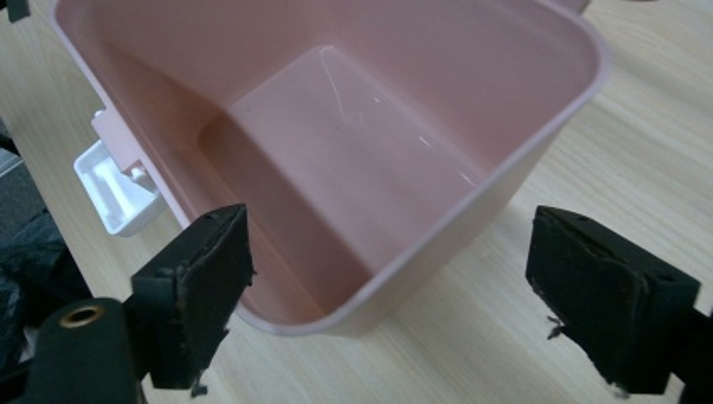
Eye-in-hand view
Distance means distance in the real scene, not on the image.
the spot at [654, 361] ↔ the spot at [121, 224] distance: 0.166 m
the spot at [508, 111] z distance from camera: 0.201 m
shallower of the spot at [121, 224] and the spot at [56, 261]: The spot at [121, 224]
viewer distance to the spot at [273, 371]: 0.219 m
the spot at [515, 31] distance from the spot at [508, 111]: 0.049 m
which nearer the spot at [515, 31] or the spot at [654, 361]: The spot at [654, 361]
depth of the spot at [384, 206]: 0.250 m
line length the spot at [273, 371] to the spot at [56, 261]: 0.219 m
